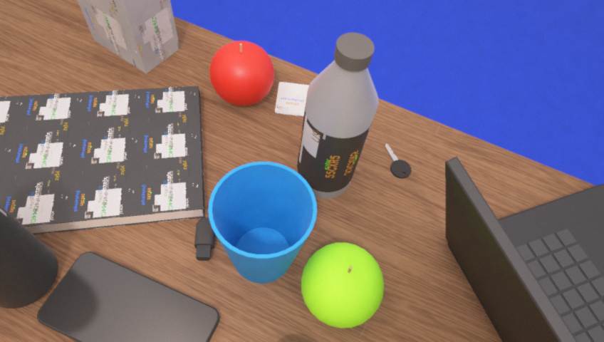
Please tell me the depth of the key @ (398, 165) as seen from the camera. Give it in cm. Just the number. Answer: 50.1
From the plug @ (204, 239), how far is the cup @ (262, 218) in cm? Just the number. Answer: 6.1
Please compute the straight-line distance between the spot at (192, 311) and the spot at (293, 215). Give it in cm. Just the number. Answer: 12.8
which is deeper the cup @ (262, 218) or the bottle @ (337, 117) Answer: cup
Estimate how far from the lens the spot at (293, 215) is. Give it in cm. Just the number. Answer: 39.9
